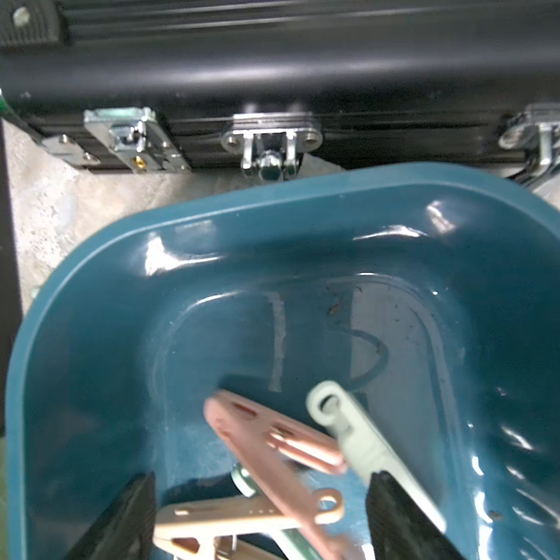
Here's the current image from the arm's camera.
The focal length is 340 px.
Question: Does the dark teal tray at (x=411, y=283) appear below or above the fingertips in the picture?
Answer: above

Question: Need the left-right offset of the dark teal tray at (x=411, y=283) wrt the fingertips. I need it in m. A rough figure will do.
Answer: right: 0.07 m

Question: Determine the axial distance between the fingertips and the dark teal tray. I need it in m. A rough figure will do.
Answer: 0.07 m

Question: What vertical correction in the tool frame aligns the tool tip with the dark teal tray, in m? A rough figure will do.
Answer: up: 0.03 m

